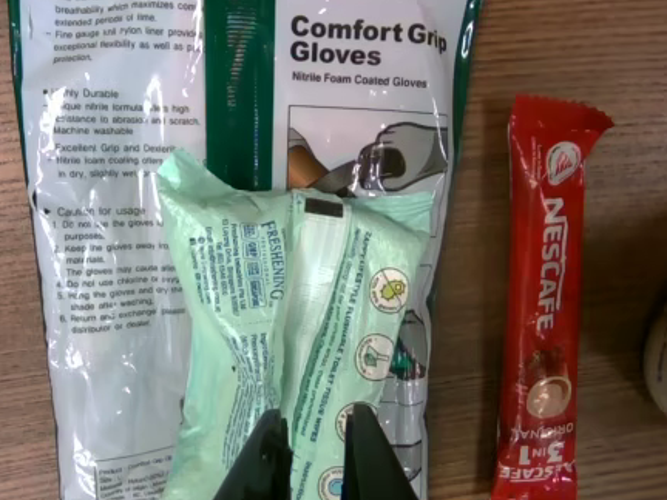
(1) Nearer to camera: the green wipes pack near (286, 320), or the spot at pixel (476, 486)? Reply in plain English.
Solution: The green wipes pack near (286, 320), by the look of it.
(2) Estimate depth: the spot at pixel (79, 14). Reply in plain English.
Solution: Roughly 14.0 centimetres from the viewpoint.
(3) Let me know the depth of the glove packet near (118, 164). Reply in plain English.
Solution: The camera is 14.9 centimetres from the glove packet near (118, 164).
(4) Can you tell how far the spot at pixel (216, 155) is from the camera? Reply in plain English.
Solution: About 14.8 centimetres.
(5) Distance from camera to the spot at pixel (626, 107) minus distance to the spot at pixel (372, 141): what is it? Reply in plain English.
Solution: The spot at pixel (626, 107) is farther by 2.6 centimetres.
(6) Work out how far the spot at pixel (223, 168) is from the camera's viewpoint. Reply in plain English.
Solution: Looks like 14.8 centimetres.
